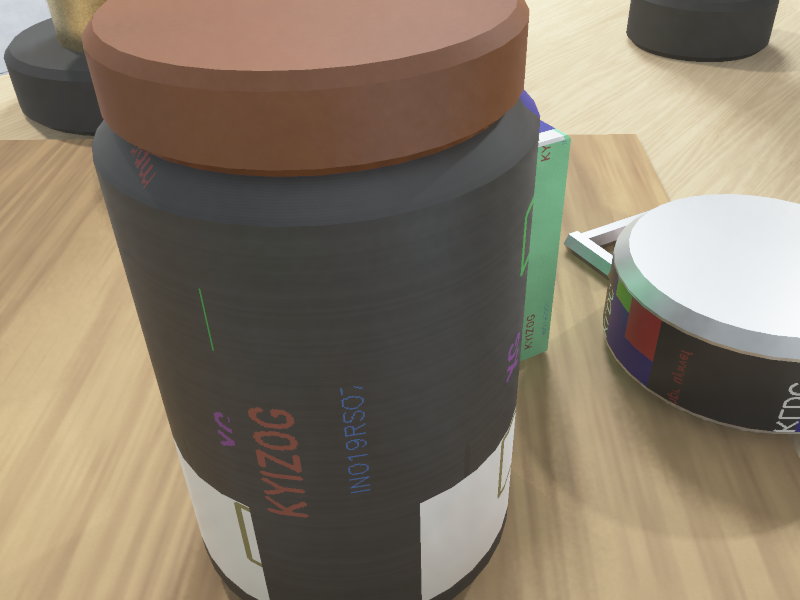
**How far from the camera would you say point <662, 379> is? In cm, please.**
22.0 cm

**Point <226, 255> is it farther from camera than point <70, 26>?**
no

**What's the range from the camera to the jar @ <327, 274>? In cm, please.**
11.0 cm

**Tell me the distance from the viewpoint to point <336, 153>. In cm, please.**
10.3 cm

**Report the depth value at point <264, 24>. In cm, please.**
11.4 cm

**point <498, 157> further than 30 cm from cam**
no

